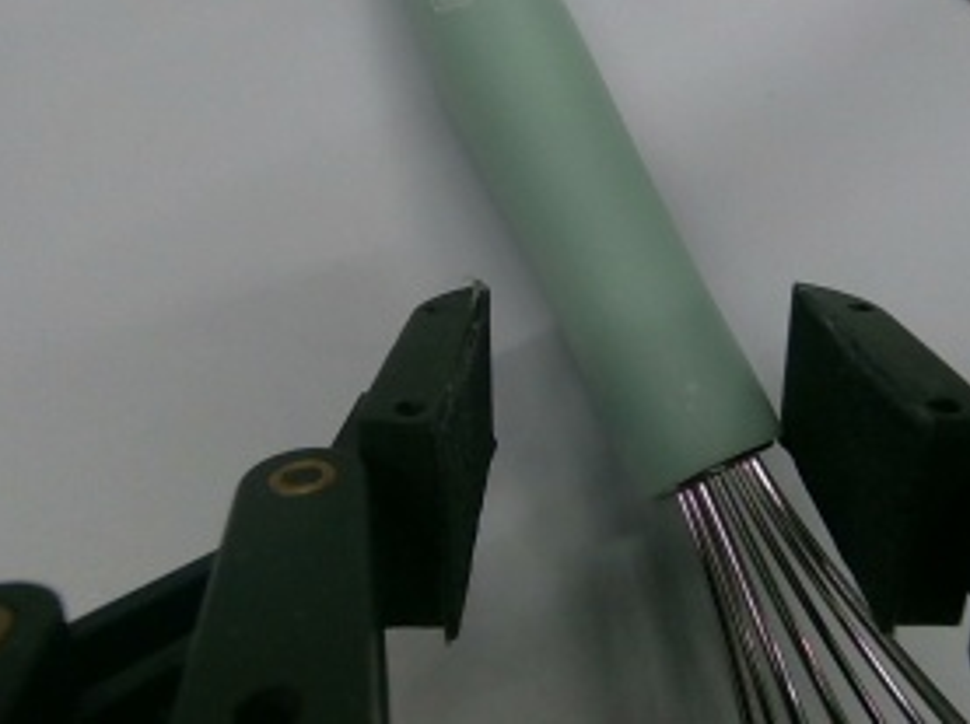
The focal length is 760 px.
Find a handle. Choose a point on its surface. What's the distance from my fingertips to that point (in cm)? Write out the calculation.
Where the fingertips would meet: pixel (625, 355), depth ≈ 11.4 cm
Handle: pixel (677, 389), depth ≈ 10.1 cm
Ahead = object depth - fingertip depth = 10.1 - 11.4 = -1.3 cm
Right of the fingertips ≈ 0.6 cm
Down from the fingertips ≈ 0.4 cm
Straight-line distance = sqrt(ahead^2 + right^2 + down^2) = sqrt((-1.3)^2 + 0.6^2 + 0.4^2) = 1.5 cm
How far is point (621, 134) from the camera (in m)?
0.116
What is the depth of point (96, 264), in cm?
12.8
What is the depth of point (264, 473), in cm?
6.9
